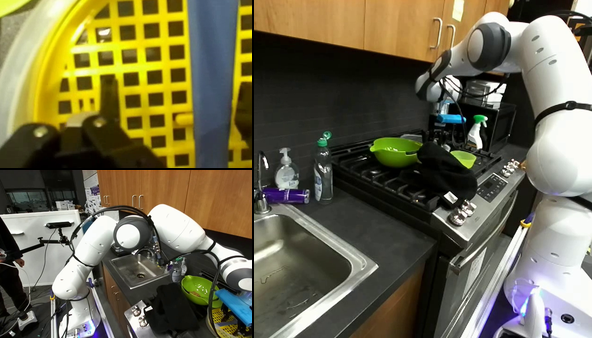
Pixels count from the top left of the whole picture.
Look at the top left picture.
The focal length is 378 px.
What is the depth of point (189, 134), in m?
0.183
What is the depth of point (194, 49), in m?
0.135
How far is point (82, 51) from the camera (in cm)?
17.1
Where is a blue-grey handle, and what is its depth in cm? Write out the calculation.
Location: (212, 34)
Opposite edges: (189, 49), (235, 51)
Apparent size = sqrt((235 - 189)**2 + (51 - 49)**2) = 46 px
Actual size ~ 1.6 cm
Depth = focal length * actual size / apparent size = 378 * 1.6 / 46 = 13.1 cm
